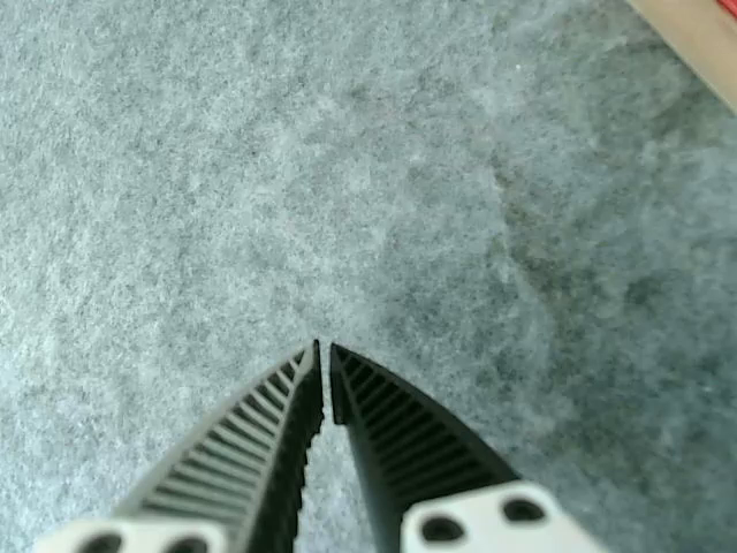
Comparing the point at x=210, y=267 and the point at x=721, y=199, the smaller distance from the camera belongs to the point at x=721, y=199.
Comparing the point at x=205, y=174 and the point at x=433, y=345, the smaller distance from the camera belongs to the point at x=433, y=345.
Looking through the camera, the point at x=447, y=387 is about 143 mm away.
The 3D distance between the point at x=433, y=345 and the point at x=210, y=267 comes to 79 mm.
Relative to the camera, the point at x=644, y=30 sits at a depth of 134 mm.
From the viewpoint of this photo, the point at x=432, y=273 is 147 mm away.
